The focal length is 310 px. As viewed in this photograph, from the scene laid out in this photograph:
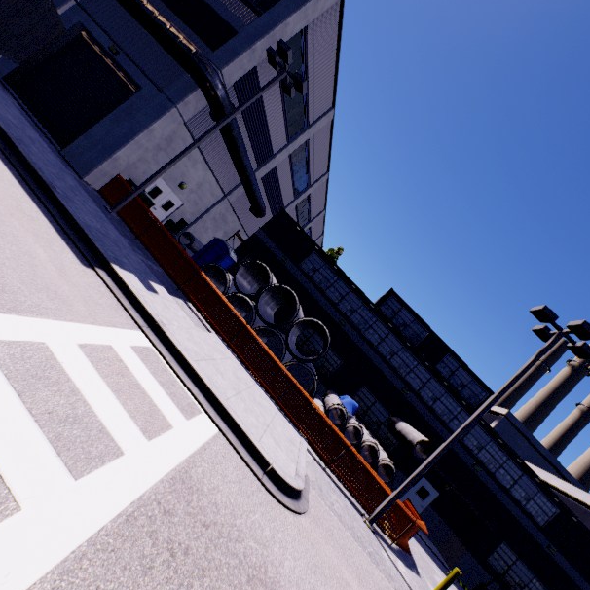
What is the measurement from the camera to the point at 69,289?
5.88 metres

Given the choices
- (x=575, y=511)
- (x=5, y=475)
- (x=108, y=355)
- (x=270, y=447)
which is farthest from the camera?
(x=575, y=511)

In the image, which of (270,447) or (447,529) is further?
(447,529)

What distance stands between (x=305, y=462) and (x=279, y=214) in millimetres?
17531

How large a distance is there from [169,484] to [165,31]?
16.3 m

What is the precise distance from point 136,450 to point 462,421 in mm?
21059

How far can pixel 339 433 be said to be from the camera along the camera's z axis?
454 inches

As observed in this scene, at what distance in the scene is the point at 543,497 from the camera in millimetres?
18619

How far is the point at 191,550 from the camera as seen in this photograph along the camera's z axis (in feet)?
12.0

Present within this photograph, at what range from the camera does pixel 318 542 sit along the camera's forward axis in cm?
664

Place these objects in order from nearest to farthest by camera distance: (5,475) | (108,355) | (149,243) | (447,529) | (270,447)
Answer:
(5,475) → (108,355) → (270,447) → (149,243) → (447,529)

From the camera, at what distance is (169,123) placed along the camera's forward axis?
14140 millimetres

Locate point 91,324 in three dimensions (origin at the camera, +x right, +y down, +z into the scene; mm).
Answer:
(-3613, 529, 5580)

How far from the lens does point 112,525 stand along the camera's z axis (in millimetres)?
3086

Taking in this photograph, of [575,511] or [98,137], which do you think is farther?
[575,511]

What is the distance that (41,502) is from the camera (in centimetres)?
271

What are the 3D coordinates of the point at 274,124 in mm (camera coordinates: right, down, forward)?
(-1276, -10568, 19475)

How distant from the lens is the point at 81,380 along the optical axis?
4293 millimetres

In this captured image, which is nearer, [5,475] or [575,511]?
[5,475]

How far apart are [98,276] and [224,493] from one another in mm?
5613

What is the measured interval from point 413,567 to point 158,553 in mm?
12537

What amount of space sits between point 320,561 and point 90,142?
672 inches

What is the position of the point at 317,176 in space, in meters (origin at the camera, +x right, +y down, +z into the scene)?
(2.20, -11.23, 29.74)
